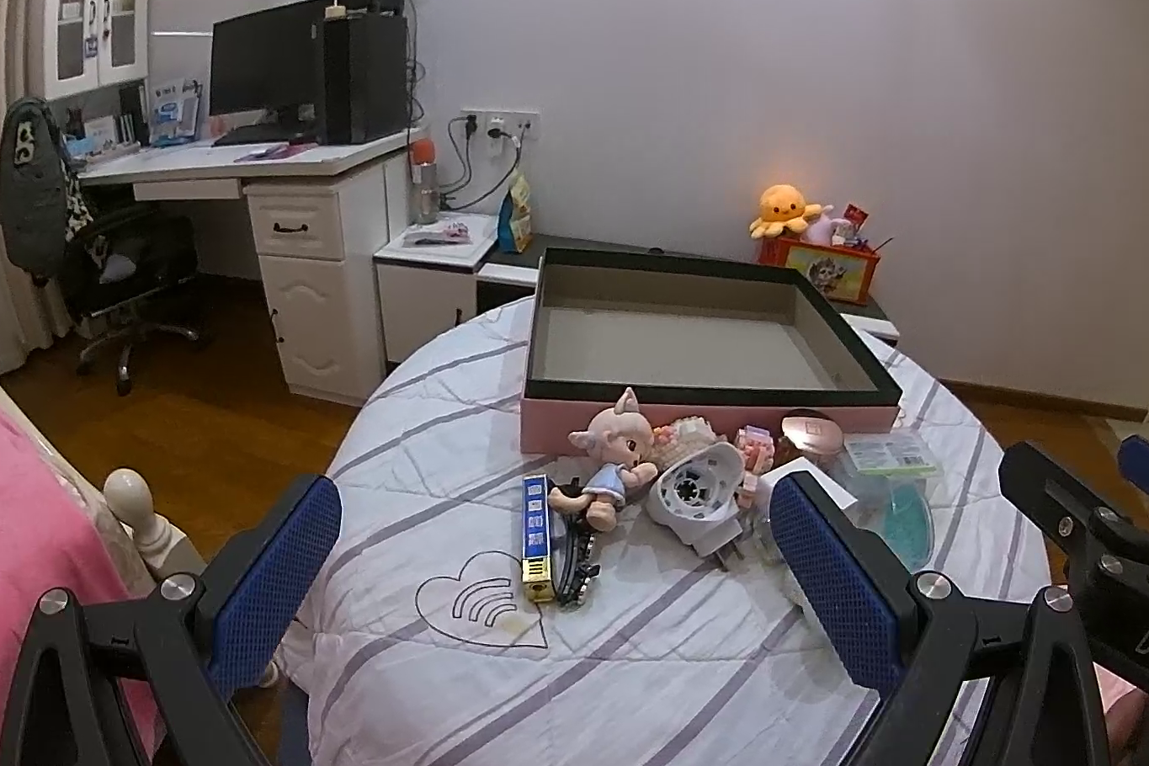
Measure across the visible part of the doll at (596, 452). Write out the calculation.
Real size ~ 5.0 cm
Endpoints: (573, 433), (639, 488)
Apparent size = sqrt((639 - 573)**2 + (488 - 433)**2) = 86 px
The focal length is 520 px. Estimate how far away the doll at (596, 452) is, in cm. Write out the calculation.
Distance from the camera = focal length * real size / apparent size = 520 * 5.0 / 86 = 30.2 cm
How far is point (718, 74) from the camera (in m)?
1.328
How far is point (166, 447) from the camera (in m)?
1.186
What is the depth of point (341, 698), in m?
0.185
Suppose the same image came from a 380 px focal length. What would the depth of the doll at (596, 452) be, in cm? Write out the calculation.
Distance from the camera = focal length * real size / apparent size = 380 * 5.0 / 86 = 22.1 cm
